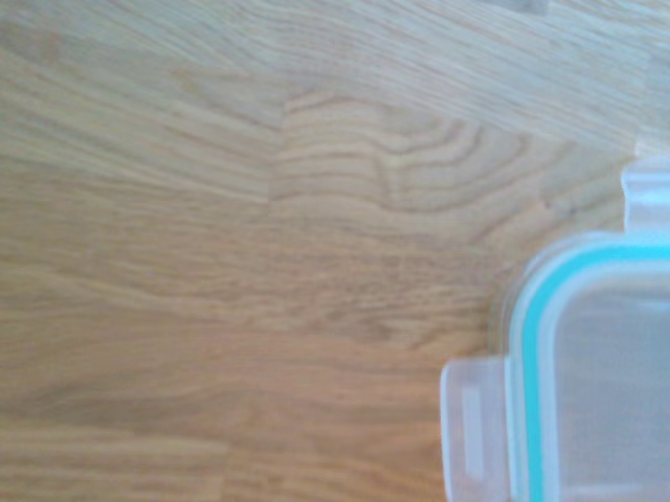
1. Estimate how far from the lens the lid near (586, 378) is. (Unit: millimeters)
268 millimeters
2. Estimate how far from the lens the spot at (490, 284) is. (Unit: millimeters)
264 millimeters
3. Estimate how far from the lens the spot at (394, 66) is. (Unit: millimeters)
256 millimeters
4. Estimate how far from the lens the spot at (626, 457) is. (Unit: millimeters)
269 millimeters
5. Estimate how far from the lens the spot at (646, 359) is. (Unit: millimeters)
271 millimeters
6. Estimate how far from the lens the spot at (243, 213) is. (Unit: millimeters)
249 millimeters
